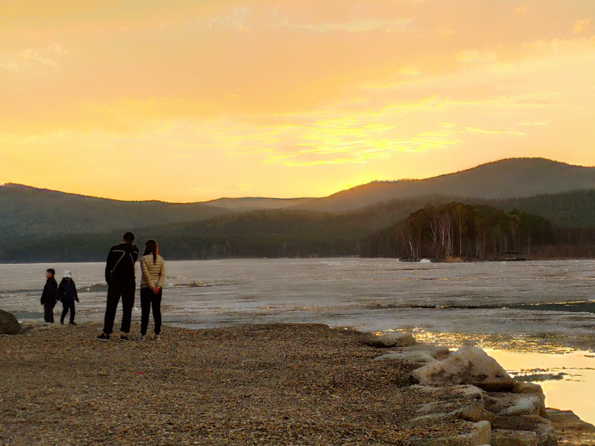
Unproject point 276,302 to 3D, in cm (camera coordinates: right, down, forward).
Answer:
(-86, 402, 4626)

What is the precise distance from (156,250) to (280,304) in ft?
71.0

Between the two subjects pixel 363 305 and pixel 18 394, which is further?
pixel 363 305

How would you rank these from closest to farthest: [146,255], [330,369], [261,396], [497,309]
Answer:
[261,396], [330,369], [146,255], [497,309]

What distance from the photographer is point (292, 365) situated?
18116mm

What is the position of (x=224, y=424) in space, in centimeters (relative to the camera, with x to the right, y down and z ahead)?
(-83, 244, 1128)

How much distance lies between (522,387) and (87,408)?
7190 mm

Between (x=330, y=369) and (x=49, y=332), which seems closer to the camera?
(x=330, y=369)

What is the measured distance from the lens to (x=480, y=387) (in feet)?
48.9

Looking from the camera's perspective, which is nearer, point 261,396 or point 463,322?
point 261,396

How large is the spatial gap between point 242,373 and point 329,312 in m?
21.7

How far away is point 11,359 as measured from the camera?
749 inches

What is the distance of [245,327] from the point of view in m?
29.1

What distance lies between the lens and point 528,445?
424 inches

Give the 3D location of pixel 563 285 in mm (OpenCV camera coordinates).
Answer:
(19208, 4476, 62006)

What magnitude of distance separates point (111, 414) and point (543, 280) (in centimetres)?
6581

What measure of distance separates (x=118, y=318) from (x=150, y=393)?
824 inches

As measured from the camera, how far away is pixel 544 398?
46.2ft

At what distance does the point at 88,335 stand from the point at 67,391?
11.0 metres

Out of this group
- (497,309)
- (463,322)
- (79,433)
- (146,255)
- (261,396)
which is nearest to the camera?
(79,433)

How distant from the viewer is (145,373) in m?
16.7

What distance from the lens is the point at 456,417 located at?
11806 millimetres

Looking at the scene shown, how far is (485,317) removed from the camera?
3427 centimetres
